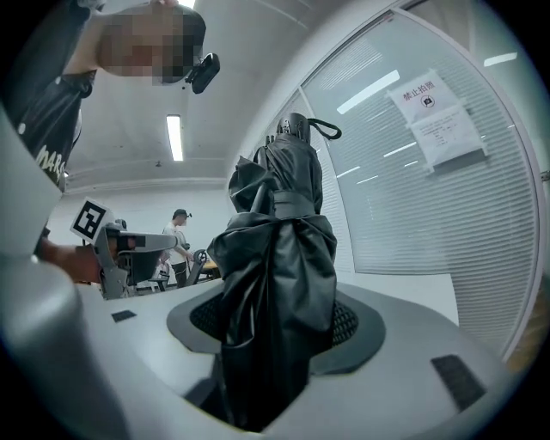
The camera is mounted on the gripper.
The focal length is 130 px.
- which is nearer, the point at (361, 212) or the point at (163, 151)
- The point at (361, 212)
- How much more depth does the point at (205, 170) have than the point at (240, 149)?
- 1.05 metres
- I'd like the distance from the camera to the point at (183, 119).
- 1.94 metres
- Give the depth of the point at (161, 227) relative to the camera.
- 2.69 metres
- What's the camera's distance to the point at (197, 120)?
- 2.09 metres
